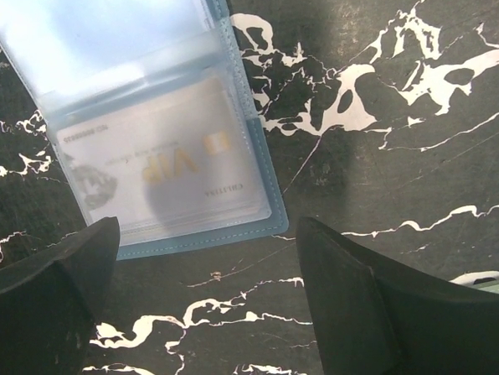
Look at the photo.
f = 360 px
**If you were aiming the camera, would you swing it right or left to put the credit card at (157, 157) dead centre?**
left

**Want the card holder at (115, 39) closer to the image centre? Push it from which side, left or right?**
left

